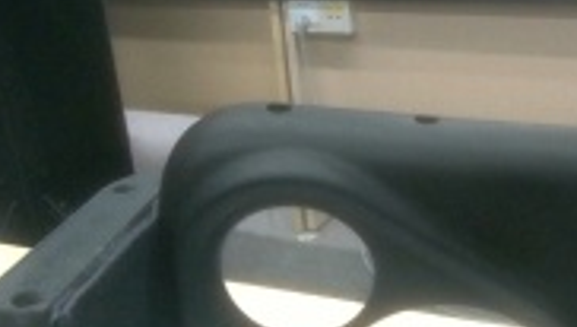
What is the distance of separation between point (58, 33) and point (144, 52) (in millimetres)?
516

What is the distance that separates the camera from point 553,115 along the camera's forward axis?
1.558m

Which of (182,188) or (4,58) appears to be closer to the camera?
(182,188)

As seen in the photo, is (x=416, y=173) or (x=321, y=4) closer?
(x=416, y=173)

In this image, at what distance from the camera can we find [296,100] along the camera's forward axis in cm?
186.5

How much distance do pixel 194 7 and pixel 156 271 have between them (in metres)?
1.859

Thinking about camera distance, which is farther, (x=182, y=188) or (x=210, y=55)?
(x=210, y=55)

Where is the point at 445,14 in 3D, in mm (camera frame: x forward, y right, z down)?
(1581, 369, -351)

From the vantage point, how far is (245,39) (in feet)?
6.077

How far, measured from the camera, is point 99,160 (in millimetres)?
1614

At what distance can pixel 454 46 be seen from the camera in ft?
5.252

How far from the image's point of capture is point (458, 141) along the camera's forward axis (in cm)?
7.7

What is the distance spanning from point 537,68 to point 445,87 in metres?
0.231

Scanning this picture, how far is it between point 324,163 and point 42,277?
0.103 feet

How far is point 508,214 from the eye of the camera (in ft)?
0.251

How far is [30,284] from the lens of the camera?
0.074m

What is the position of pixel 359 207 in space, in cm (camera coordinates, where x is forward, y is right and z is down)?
(7.9, 0.8, 0.5)

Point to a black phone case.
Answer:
(480, 325)
